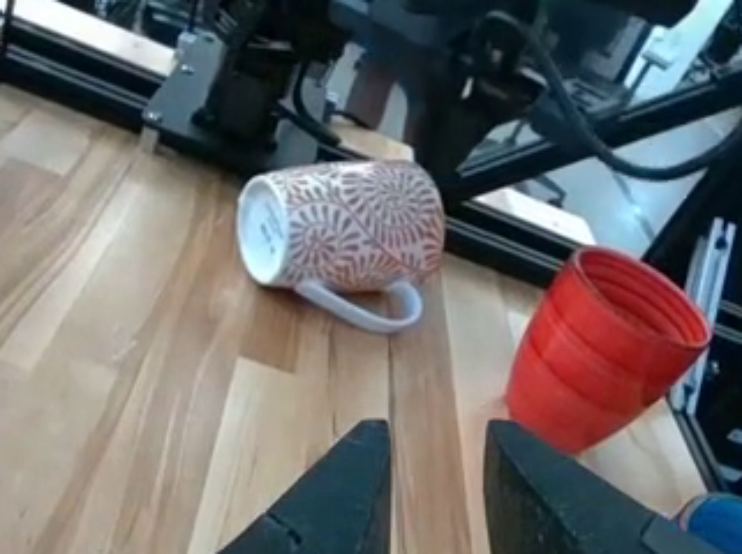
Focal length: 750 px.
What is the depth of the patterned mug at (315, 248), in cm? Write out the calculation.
Real size ≈ 12.6 cm
Opposite edges: (241, 248), (442, 248)
Size in pixels = 442 − 241 = 201 px
Distance from the camera = focal length × real size ÷ size in pixels = 750 × 12.6 ÷ 201 = 47.0 cm
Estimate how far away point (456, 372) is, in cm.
47.5
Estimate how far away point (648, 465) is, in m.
0.483
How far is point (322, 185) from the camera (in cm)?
44.0
